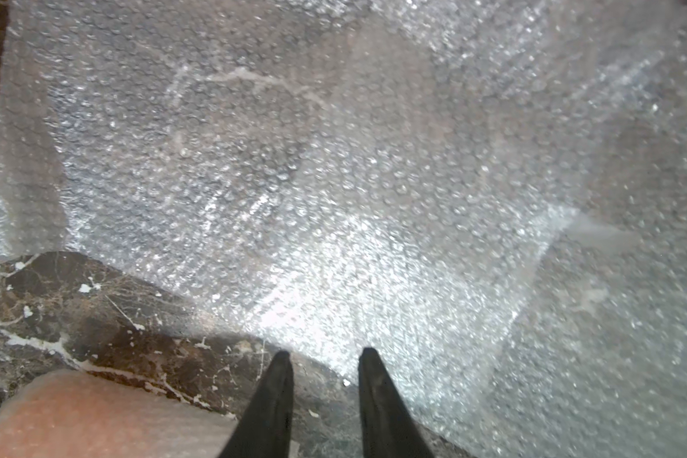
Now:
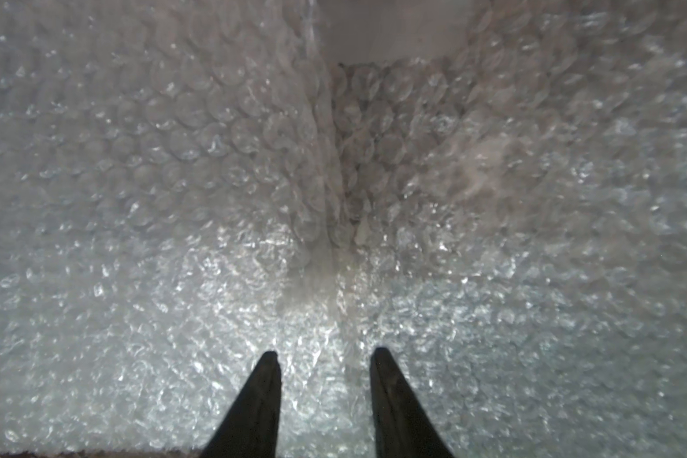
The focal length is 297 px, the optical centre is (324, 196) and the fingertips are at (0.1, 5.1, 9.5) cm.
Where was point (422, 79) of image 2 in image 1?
[583, 251]
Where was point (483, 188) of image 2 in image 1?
[586, 310]
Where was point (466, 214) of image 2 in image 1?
[574, 318]
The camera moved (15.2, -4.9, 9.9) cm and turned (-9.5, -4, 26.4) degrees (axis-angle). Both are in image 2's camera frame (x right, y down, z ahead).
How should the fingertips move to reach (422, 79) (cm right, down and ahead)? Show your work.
Same point in image 1: (583, 251)
Lens distortion: small
With the camera's turn undone = (583, 251) rotated by (9.5, 4, -26.4) degrees = (612, 69)
Disparity in x = 612 - 422 = 190 px
Pixels from centre = 612 - 324 = 288 px
Depth = (focal length × move right - pixels from centre × move ahead) / disparity = (297 × 15.2 - 288 × 9.9) / 190 = (4514.4 - 2851.2) / 190 = 1663.2 / 190 = 8.8 cm
Right of the camera ≈ 2.9 cm
Down from the camera ≈ -3.2 cm
From the fingertips = (right, down, depth) - fingertips = (2.9, -3.2, 8.8) - (0.1, 5.1, 9.5) = (2.8, -8.3, -0.7) cm
Between the fingers? no
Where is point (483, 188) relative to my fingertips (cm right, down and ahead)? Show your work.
Same point in image 1: (586, 310)
Lens distortion: small
With the camera's turn undone = (586, 310) rotated by (9.5, 4, -26.4) degrees = (634, 127)
Disparity in x = 634 - 483 = 151 px
Pixels from centre = 634 - 324 = 310 px
Depth = (focal length × move right - pixels from centre × move ahead) / disparity = (297 × 15.2 - 310 × 9.9) / 151 = (4514.4 - 3069) / 151 = 1445.4 / 151 = 9.6 cm
Right of the camera = (x - centre x) × depth / focal length = (483 - 324) × 9.6 / 297 = 5.1 cm
Down from the camera = (y - centre y) × depth / focal length = (188 - 196) × 9.6 / 297 = -0.3 cm
From the fingertips = (right, down, depth) - fingertips = (5.1, -0.3, 9.6) - (0.1, 5.1, 9.5) = (5.0, -5.4, 0.1) cm
Between the fingers? no
